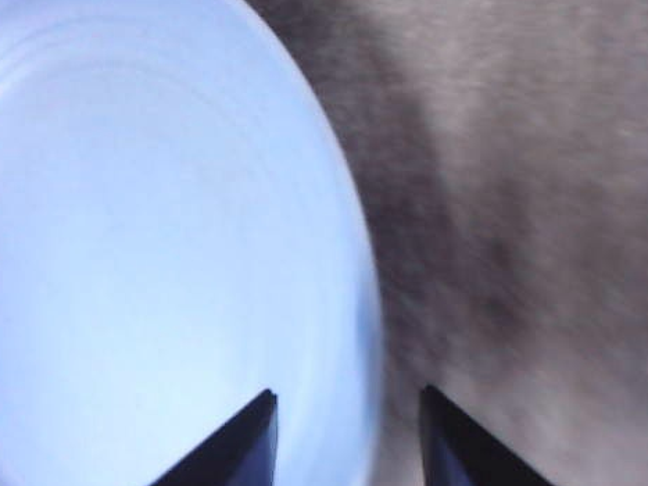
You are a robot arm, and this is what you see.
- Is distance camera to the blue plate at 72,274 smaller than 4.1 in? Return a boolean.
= false
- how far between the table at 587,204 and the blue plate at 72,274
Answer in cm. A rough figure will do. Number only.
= 14
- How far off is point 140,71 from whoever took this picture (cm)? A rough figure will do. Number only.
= 18
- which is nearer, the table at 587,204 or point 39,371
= table at 587,204
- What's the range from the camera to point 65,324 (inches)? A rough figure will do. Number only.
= 8
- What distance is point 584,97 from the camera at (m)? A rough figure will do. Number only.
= 0.13
